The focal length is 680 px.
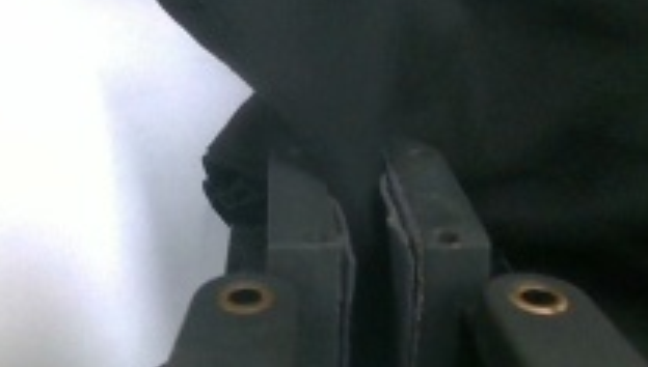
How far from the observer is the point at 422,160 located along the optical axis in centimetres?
9.9

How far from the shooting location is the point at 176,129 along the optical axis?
0.17 metres

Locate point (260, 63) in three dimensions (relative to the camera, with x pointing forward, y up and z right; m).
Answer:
(0.103, 0.018, -0.010)

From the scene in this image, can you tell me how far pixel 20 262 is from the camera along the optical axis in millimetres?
151

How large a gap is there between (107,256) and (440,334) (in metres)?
0.10

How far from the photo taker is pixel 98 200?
160 mm

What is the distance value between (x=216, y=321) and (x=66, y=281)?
3.81 inches

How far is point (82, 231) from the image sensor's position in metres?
0.16

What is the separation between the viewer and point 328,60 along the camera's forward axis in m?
0.11

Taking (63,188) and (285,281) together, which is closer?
(285,281)

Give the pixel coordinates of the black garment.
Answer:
[640, 10]

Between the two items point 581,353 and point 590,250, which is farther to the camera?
point 590,250

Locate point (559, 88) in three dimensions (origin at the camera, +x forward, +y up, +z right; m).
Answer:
(0.151, 0.021, 0.052)

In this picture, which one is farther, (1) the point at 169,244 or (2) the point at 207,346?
(1) the point at 169,244

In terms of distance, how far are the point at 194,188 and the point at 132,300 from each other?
0.03 m

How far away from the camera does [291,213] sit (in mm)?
86

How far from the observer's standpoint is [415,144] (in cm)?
11.0

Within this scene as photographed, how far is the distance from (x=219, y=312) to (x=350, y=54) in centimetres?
5.7
